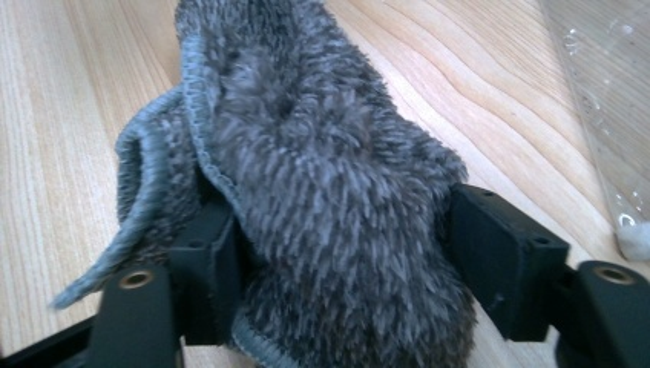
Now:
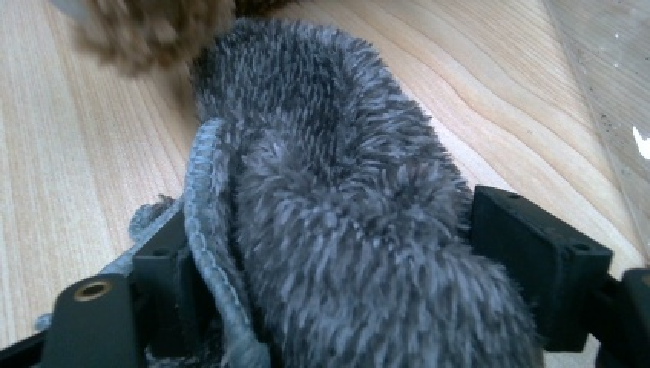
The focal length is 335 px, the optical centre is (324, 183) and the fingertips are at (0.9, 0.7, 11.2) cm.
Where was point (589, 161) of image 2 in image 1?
[568, 140]
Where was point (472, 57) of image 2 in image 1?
[462, 44]
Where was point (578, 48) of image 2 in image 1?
[565, 34]
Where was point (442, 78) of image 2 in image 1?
[432, 65]
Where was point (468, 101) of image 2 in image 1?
[456, 86]
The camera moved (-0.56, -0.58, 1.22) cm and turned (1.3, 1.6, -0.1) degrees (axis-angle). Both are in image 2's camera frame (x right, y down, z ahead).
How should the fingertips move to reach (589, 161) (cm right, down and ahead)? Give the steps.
In image 1: (568, 140)
Lens distortion: small
Without the rotation = (568, 140) rotated by (-1.3, -1.6, 0.1) degrees = (553, 149)
Disparity in x = 553 - 589 = -36 px
Pixels from centre = 553 - 324 = 229 px
Depth = (focal length × move right - pixels from centre × move ahead) / disparity = (335 × (-0.56) - 229 × 1.22) / (-36) = (-187.6 - 279.38) / (-36) = -466.98 / (-36) = 13.0 cm
Right of the camera = (x - centre x) × depth / focal length = (589 - 324) × 13.0 / 335 = 10.3 cm
Down from the camera = (y - centre y) × depth / focal length = (161 - 183) × 13.0 / 335 = -0.9 cm
Offset = (right, down, depth) - fingertips = (10.3, -0.9, 13.0) - (0.9, 0.7, 11.2) = (9.4, -1.6, 1.8) cm
Would closing now pinch that exact spot? no
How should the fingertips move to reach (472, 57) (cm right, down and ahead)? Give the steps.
In image 1: (462, 44)
Lens distortion: small
Without the rotation = (462, 44) rotated by (-1.3, -1.6, 0.1) degrees = (450, 55)
Disparity in x = 450 - 472 = -22 px
Pixels from centre = 450 - 324 = 126 px
Depth = (focal length × move right - pixels from centre × move ahead) / disparity = (335 × (-0.56) - 126 × 1.22) / (-22) = (-187.6 - 153.72) / (-22) = -341.32 / (-22) = 15.5 cm
Right of the camera = (x - centre x) × depth / focal length = (472 - 324) × 15.5 / 335 = 6.8 cm
Down from the camera = (y - centre y) × depth / focal length = (57 - 183) × 15.5 / 335 = -5.8 cm
Offset = (right, down, depth) - fingertips = (6.8, -5.8, 15.5) - (0.9, 0.7, 11.2) = (5.9, -6.5, 4.3) cm
Would closing now pinch that exact spot? no
